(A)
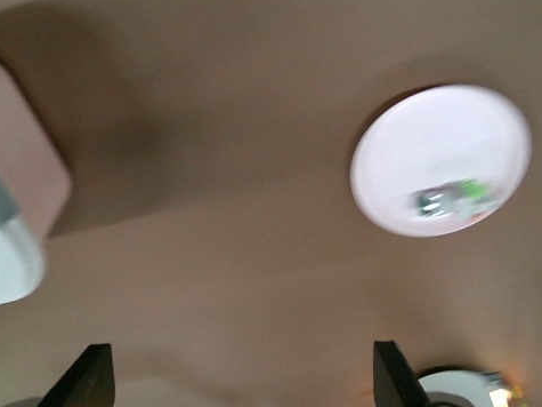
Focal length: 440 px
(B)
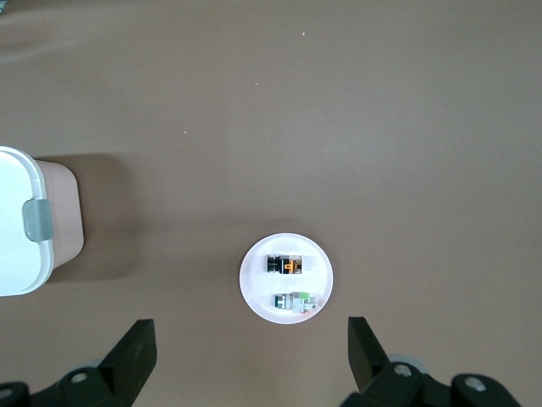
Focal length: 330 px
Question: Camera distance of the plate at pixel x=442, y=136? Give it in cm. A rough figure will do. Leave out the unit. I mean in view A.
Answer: 47

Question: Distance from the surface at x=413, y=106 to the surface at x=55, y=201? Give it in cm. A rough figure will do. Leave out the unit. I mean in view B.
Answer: 67

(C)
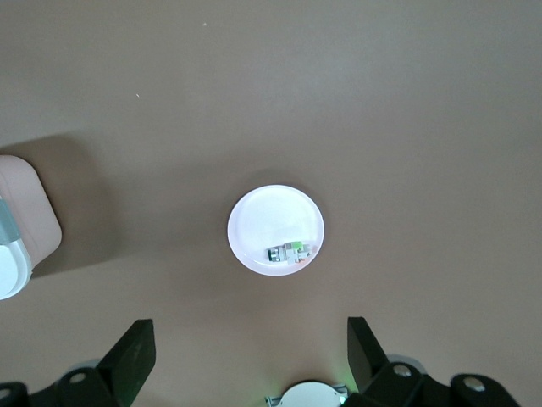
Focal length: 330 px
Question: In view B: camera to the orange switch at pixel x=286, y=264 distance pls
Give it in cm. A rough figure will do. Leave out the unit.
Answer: 63

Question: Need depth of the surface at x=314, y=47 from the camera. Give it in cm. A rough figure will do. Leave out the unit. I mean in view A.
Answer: 43

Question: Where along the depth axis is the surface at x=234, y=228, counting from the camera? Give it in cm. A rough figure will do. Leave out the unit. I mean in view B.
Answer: 66

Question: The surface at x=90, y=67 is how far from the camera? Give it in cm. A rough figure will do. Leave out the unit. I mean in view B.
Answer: 64

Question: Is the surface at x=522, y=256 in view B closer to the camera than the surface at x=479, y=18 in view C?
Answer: no

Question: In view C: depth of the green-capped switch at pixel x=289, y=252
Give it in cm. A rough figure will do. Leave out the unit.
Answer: 64

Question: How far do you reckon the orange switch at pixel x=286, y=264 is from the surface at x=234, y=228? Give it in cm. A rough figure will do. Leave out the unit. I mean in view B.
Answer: 13

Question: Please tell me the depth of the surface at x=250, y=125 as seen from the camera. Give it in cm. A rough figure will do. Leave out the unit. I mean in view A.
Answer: 48

